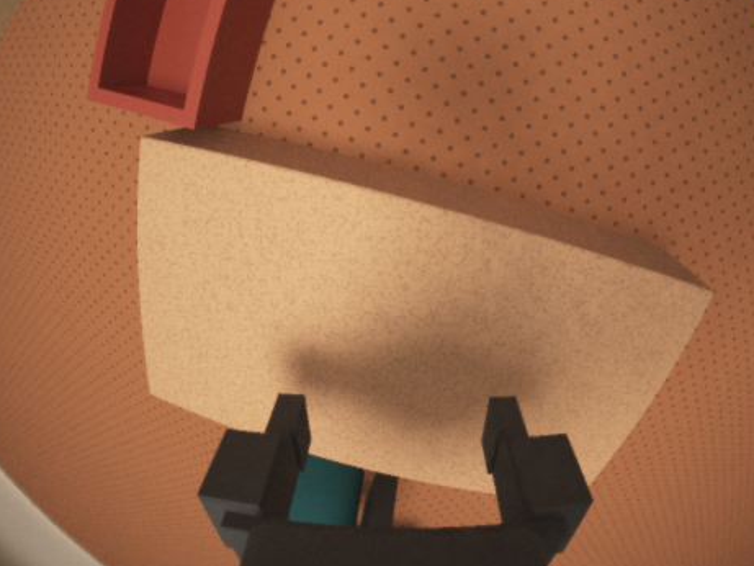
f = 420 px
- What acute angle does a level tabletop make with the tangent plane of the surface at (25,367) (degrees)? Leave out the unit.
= 0
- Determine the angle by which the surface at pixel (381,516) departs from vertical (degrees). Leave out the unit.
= 0
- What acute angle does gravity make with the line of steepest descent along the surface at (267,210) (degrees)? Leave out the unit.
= 90
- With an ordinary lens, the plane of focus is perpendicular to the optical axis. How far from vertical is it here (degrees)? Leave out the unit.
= 63
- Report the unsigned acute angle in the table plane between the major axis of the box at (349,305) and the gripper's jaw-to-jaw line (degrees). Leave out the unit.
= 13
